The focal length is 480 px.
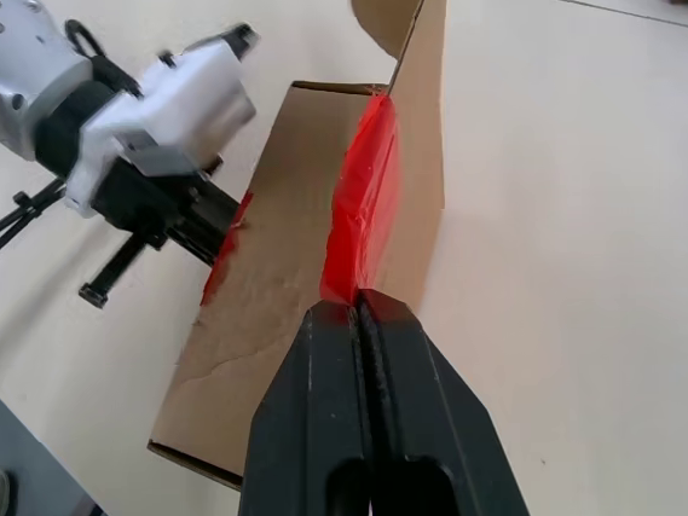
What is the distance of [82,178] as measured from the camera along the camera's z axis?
0.600ft

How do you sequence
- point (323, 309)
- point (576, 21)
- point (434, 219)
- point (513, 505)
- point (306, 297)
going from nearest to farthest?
point (513, 505), point (323, 309), point (306, 297), point (434, 219), point (576, 21)

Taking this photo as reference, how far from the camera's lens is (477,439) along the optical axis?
2.39 inches

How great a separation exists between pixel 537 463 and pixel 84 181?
0.706ft

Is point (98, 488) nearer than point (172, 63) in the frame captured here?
No

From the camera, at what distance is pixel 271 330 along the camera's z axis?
0.153 m

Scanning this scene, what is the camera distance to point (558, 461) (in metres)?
0.195

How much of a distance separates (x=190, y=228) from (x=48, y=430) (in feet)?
0.516

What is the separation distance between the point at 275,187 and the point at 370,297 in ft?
0.329

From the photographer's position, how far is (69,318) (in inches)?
11.17

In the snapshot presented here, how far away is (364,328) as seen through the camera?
0.079 meters

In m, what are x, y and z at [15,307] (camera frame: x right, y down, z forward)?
(-0.212, 0.032, 0.297)

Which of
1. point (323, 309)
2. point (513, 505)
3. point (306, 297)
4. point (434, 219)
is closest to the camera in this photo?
point (513, 505)

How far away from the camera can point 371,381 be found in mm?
68

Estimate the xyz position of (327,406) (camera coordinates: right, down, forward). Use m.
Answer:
(-0.002, 0.019, 0.062)

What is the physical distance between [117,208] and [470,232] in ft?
0.546

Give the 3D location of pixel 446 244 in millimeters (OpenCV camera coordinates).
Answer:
(52, -7, 246)

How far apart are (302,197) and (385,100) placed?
7.5 centimetres

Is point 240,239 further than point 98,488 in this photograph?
No

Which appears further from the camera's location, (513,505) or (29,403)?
(29,403)

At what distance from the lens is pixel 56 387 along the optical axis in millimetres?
267

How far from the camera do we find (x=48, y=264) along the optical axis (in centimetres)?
30.4

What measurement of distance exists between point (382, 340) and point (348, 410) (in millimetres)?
14
